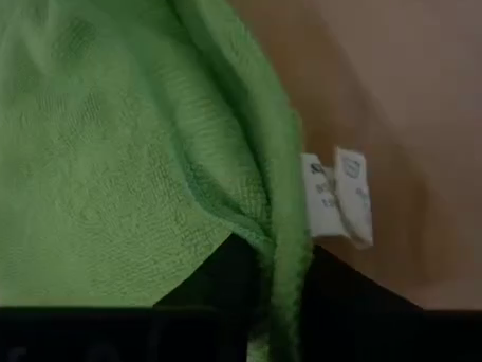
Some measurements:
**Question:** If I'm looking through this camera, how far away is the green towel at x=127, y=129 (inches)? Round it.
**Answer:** 5 in

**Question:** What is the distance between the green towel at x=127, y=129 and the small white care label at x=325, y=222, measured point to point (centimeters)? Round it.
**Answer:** 8 cm

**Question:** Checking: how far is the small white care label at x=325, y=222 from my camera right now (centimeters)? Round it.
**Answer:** 9 cm

